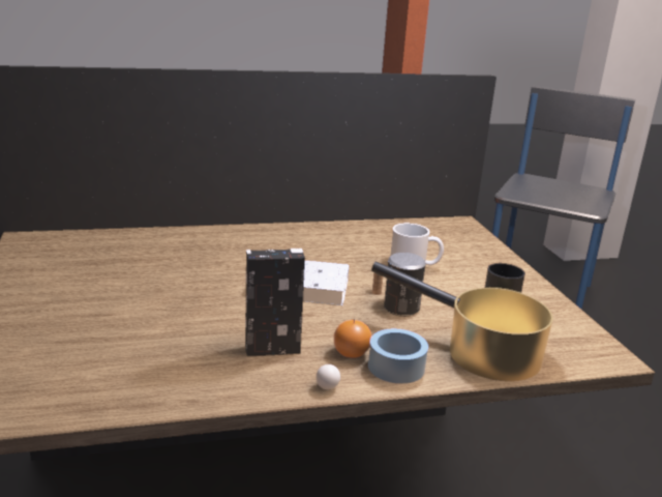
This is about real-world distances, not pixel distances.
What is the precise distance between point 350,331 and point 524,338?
0.292 m

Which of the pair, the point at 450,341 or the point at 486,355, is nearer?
the point at 486,355

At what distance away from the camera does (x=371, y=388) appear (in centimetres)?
113.6

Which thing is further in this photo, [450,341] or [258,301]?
[450,341]

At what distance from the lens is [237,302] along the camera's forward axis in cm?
138.0

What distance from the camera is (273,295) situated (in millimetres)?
1162

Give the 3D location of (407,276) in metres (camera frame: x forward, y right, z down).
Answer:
(1.275, 0.141, 0.053)

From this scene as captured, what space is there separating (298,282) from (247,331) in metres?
0.124

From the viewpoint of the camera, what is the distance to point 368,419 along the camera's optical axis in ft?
6.975

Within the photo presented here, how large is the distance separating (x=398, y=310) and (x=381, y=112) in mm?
598

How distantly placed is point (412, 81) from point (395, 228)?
41.7 cm

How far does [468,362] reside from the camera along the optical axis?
3.925ft

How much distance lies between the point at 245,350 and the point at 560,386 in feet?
1.810

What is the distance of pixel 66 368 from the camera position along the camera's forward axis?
1.138 metres

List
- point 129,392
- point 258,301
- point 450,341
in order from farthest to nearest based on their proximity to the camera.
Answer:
point 450,341 > point 258,301 > point 129,392

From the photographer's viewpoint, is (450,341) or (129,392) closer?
(129,392)

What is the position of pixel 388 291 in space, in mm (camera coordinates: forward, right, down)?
(1364, 114, 85)

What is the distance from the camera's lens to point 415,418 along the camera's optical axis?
216.8 centimetres

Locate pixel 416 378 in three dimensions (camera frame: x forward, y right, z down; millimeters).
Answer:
(1161, 144, 219)

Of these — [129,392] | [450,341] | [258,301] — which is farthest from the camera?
[450,341]

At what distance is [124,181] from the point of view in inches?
64.99

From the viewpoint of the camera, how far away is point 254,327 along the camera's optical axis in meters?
1.180

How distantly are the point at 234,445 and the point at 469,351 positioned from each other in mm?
1042
